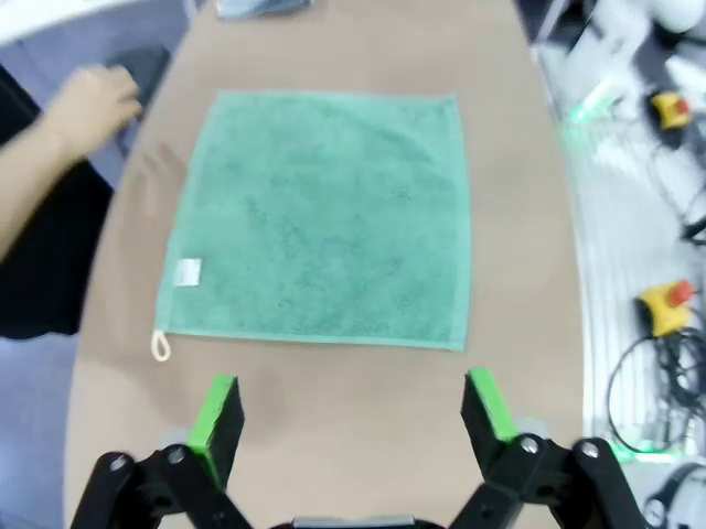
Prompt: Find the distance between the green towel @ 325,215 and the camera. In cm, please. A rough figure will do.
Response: ~45 cm

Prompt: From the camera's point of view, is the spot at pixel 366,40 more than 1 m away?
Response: Nope

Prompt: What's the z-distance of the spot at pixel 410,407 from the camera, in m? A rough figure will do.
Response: ~0.39 m

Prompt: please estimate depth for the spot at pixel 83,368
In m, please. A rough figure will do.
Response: ~0.39 m

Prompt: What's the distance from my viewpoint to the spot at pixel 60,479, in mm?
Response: ~1098 mm

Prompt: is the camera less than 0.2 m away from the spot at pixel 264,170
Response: Nope

